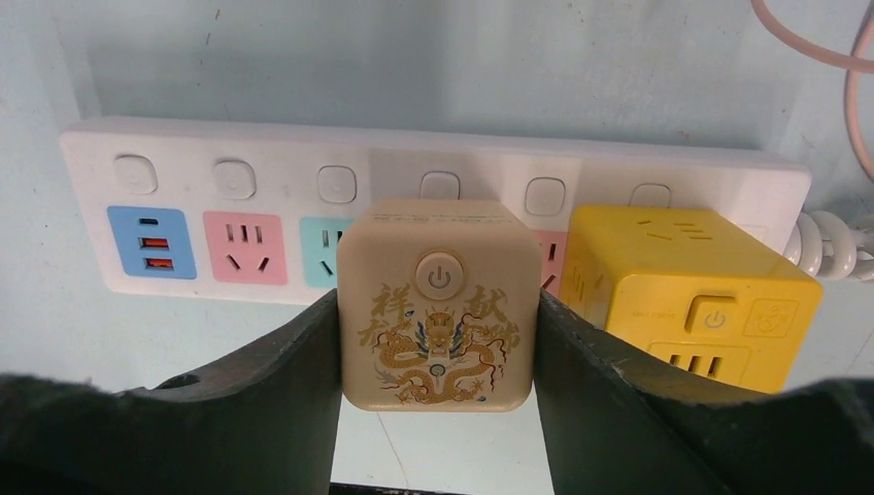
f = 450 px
Which sideways direction, as seen in the image, moves the gripper away from the white power strip? Answer: Right.
Which way across the photo must the beige cube plug be dragged so that it reaches the white power strip? Answer right or left. Answer: Left.
If the white power strip is your reference, is the yellow cube adapter up or down in this image? Answer: Down.
With respect to the image's vertical axis, is the white power strip displaced down or up from the beige cube plug? Answer: Up.
From the camera's view, to reach the white power strip, which way must the yellow cube adapter travel horizontally? Answer: Left.
